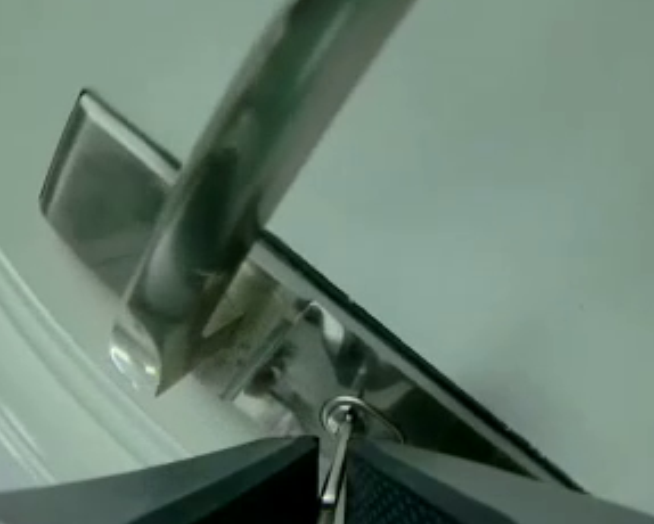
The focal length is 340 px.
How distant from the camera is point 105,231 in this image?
0.144 metres

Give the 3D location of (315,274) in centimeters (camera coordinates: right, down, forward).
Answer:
(-0.4, 0.5, 13.2)

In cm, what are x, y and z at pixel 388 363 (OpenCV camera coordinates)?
(2.3, 3.9, 12.7)

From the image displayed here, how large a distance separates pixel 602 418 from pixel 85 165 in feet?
0.844

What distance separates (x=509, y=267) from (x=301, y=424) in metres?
0.108

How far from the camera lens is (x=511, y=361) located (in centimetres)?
12.1

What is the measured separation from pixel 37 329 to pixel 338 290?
0.184 m

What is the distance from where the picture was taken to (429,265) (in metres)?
0.123

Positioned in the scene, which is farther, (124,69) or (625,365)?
(124,69)

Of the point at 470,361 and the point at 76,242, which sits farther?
the point at 76,242

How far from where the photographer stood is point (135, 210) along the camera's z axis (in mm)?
138

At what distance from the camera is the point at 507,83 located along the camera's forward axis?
0.342ft

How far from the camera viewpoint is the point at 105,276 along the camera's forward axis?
0.493 feet

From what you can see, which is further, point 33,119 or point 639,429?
point 33,119

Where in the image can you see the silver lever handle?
[285,128]

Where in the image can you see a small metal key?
(329, 465)

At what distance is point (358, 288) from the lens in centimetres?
13.0

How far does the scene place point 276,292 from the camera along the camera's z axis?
0.421 feet

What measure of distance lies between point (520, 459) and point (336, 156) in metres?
0.148
